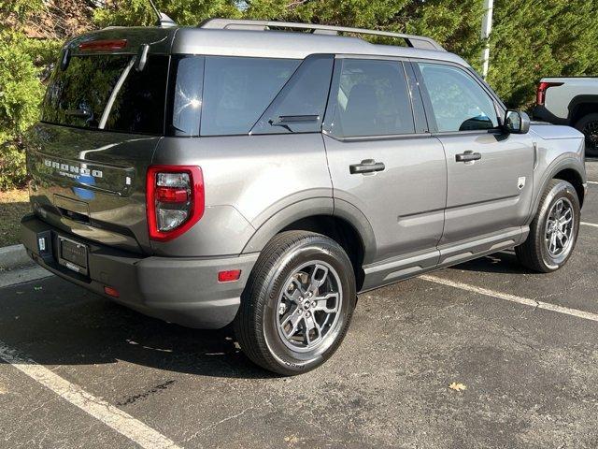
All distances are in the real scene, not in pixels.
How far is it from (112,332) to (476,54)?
982 cm

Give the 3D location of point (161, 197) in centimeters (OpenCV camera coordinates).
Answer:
(-67, -13, 298)

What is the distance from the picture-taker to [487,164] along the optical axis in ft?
14.5

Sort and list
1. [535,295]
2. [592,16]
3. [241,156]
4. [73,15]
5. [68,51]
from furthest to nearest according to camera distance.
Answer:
[592,16] → [73,15] → [535,295] → [68,51] → [241,156]

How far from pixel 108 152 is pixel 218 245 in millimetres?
757

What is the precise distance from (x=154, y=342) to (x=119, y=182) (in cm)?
125

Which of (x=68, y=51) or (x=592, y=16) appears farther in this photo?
(x=592, y=16)

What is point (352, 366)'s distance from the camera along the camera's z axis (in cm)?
364

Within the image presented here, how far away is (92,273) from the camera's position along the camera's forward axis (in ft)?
10.8

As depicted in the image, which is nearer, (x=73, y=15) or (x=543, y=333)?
(x=543, y=333)

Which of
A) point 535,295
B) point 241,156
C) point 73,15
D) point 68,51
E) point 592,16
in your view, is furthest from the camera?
point 592,16

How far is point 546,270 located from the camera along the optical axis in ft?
17.3

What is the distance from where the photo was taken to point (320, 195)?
342 centimetres

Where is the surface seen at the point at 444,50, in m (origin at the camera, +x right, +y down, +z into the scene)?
(1.05, -1.25, 4.47)

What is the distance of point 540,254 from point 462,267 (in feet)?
2.24

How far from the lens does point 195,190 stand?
9.68ft

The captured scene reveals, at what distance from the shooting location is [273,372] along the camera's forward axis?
11.5 feet

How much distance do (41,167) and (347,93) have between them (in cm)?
190

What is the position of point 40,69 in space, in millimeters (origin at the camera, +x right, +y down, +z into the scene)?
(-2832, -1695, 6766)

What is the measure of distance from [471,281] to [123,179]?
125 inches

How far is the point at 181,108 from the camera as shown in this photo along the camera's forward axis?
9.91ft

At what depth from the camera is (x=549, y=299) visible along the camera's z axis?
4719mm

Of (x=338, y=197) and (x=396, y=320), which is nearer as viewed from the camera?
(x=338, y=197)
